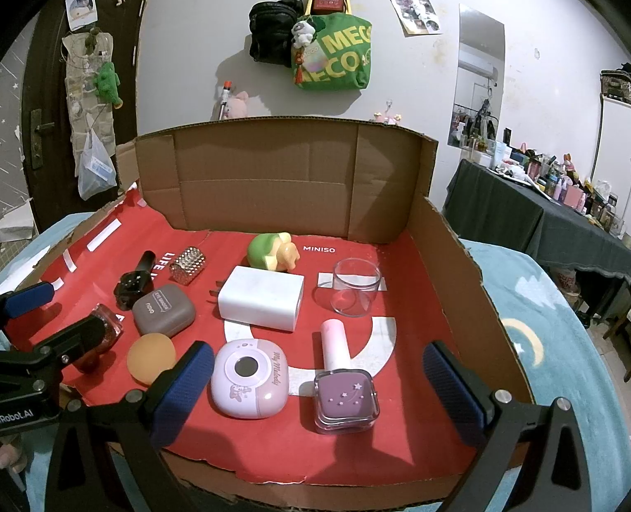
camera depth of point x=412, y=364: 158 millimetres
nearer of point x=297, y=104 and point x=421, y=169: point x=421, y=169
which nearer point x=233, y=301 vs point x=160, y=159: point x=233, y=301
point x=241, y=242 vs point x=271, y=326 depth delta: 106 millimetres
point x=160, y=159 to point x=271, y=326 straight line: 252 millimetres
